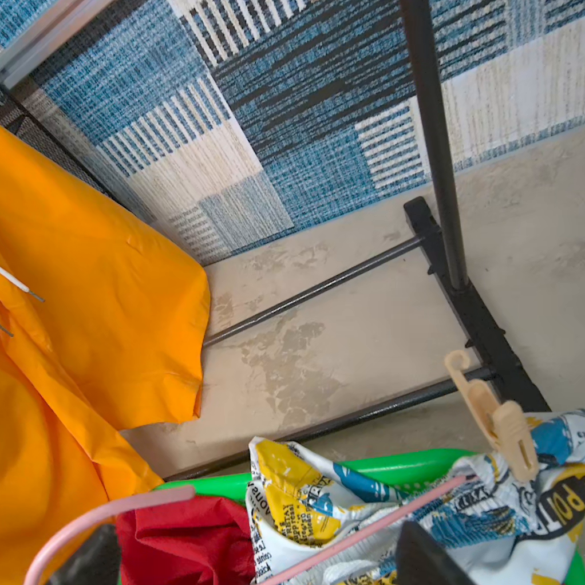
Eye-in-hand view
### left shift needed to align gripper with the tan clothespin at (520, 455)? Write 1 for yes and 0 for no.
0

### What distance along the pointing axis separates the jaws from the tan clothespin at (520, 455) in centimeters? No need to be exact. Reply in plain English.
Moving straight along its axis, the tool tip reaches the level of the tan clothespin at (520, 455) after 9 cm.

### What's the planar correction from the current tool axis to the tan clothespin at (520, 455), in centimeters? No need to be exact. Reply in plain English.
Aligning the claw with the tan clothespin at (520, 455) in the gripper's frame takes 14 cm right and 6 cm down.

